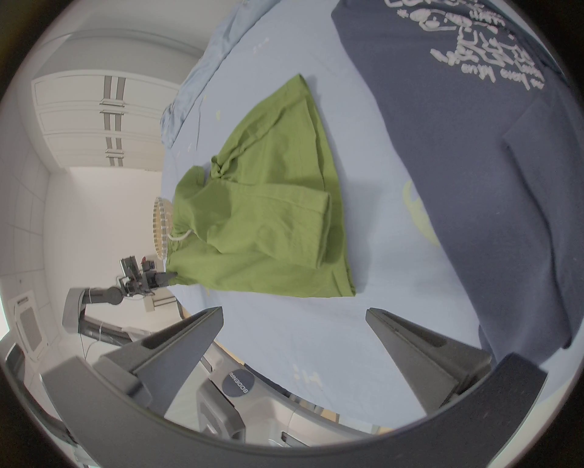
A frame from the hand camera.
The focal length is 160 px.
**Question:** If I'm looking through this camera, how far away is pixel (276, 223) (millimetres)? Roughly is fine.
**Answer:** around 142 mm

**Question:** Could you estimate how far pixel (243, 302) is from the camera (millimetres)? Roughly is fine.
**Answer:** around 244 mm

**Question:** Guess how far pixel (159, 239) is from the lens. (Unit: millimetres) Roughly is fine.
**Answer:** around 630 mm

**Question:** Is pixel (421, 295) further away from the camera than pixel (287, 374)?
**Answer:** no

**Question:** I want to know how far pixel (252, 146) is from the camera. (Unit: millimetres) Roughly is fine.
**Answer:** around 201 mm

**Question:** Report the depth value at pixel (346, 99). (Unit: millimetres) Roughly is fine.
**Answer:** around 123 mm

